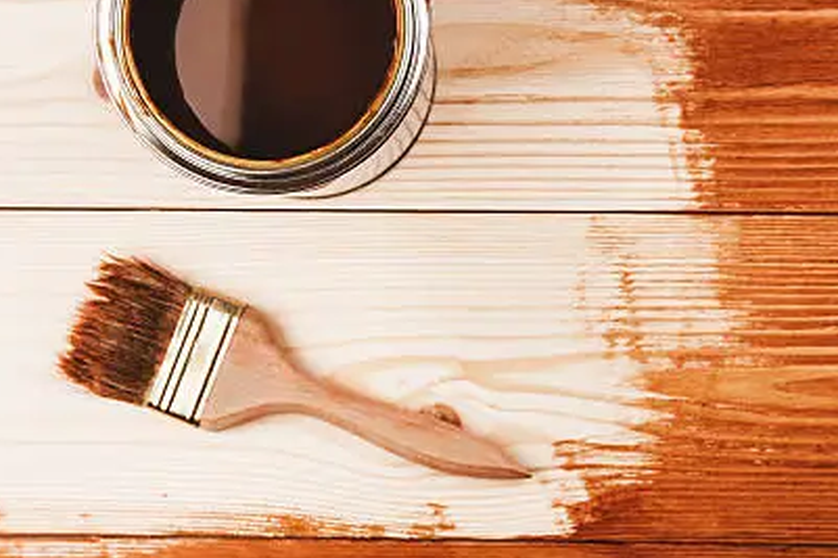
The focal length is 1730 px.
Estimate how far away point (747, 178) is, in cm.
66.0
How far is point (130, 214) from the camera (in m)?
0.659
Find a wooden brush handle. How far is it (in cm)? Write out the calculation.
Position in the image: (341, 406)
Opposite edges: (220, 368), (529, 473)
Apparent size = sqrt((529 - 220)^2 + (473 - 368)^2) = 326 px
Real size: about 12.2 cm
Depth = focal length * real size / apparent size = 1730 * 12.2 / 326 = 64.7 cm
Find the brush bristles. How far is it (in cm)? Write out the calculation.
Position in the image: (124, 329)
Opposite edges: (95, 391), (153, 266)
Apparent size = sqrt((153 - 95)^2 + (391 - 266)^2) = 138 px
Real size: about 5.2 cm
Depth = focal length * real size / apparent size = 1730 * 5.2 / 138 = 65.2 cm
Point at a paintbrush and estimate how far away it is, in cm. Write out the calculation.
Position in the image: (239, 370)
Opposite edges: (80, 312), (527, 475)
Apparent size = sqrt((527 - 80)^2 + (475 - 312)^2) = 476 px
Real size: about 17.7 cm
Depth = focal length * real size / apparent size = 1730 * 17.7 / 476 = 64.3 cm
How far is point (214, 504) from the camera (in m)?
0.660
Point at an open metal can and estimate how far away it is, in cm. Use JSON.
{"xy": [385, 105], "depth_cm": 59.0}
